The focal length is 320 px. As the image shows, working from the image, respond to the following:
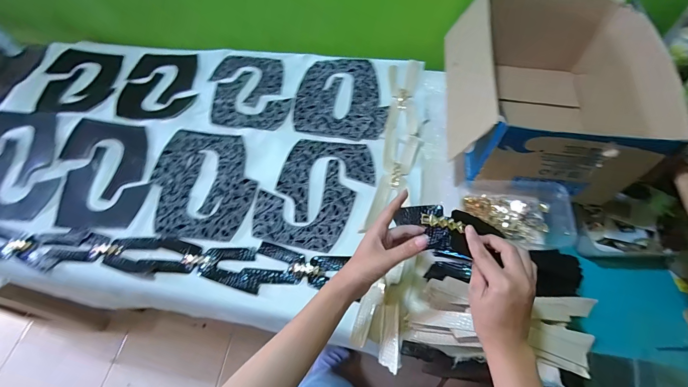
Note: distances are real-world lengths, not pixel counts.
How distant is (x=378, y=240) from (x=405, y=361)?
3.004ft

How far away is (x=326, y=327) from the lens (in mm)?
377

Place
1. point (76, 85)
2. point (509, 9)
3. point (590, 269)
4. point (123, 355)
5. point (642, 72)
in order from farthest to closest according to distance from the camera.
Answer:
point (123, 355) → point (76, 85) → point (590, 269) → point (509, 9) → point (642, 72)

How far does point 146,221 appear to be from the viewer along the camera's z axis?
622mm

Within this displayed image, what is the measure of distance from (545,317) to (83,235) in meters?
0.81

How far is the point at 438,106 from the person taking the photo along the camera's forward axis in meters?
0.72

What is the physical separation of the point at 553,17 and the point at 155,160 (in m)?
0.85

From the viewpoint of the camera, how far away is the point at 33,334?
119.4 cm

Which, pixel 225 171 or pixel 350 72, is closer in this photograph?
pixel 225 171

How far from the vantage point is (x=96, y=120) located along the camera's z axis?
2.287 ft

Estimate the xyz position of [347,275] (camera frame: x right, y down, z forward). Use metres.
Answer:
(0.005, 0.098, 0.386)

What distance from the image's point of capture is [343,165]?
0.64 m

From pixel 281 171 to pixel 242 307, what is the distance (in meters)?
0.26

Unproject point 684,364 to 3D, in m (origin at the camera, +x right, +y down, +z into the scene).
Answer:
(0.593, 0.299, 0.562)

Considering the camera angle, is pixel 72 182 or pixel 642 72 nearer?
pixel 642 72

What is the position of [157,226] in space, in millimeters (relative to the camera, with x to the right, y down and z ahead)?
(-356, 64, 615)

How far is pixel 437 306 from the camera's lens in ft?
1.68

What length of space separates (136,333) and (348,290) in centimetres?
119.3

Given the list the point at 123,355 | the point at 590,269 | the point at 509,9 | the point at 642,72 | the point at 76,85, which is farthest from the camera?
the point at 123,355

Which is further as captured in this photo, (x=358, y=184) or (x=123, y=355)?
(x=123, y=355)

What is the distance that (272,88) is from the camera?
0.77 m

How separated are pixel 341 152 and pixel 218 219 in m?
0.28

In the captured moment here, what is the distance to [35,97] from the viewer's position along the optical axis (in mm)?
780
